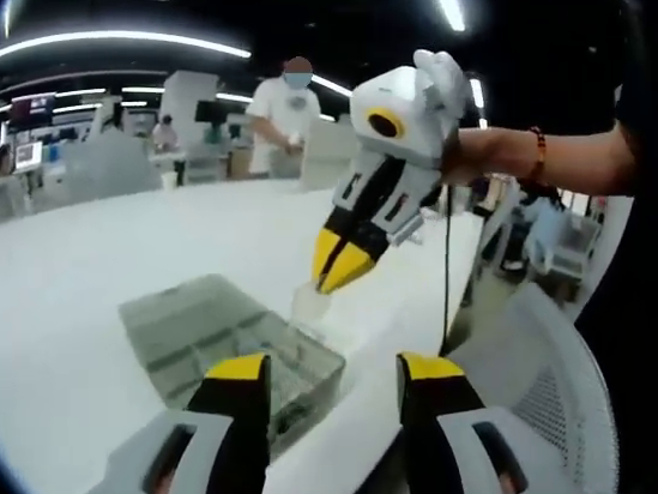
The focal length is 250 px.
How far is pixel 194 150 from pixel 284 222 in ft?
8.71

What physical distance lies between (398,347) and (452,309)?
0.553 feet

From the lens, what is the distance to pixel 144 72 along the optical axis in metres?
2.96

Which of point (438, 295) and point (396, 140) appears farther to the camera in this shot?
point (438, 295)

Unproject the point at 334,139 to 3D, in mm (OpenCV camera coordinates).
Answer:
(32, -574, 1284)

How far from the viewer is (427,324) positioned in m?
0.38

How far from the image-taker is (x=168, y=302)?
286 mm

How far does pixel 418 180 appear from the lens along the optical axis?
0.597ft

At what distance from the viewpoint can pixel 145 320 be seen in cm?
25.3

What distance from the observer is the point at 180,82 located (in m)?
3.43

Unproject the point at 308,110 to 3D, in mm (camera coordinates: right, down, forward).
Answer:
(-139, -926, 1562)

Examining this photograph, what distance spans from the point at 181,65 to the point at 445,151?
209.93 inches

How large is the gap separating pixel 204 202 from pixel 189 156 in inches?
91.36

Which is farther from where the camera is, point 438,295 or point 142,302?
point 438,295

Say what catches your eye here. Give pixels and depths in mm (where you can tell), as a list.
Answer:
- clear divider [308, 306]
- fixture [223, 344]: 244 mm

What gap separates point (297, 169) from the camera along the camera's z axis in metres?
1.63

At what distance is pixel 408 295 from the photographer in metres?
0.46
